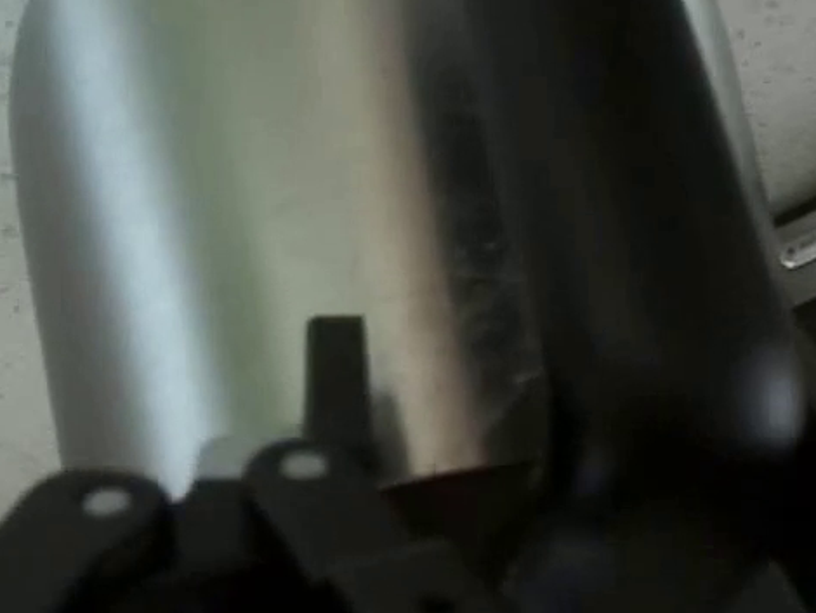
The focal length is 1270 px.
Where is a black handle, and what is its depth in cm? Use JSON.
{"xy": [639, 240], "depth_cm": 14.8}
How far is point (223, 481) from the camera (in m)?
0.128
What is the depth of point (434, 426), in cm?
17.3
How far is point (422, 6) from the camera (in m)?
0.207
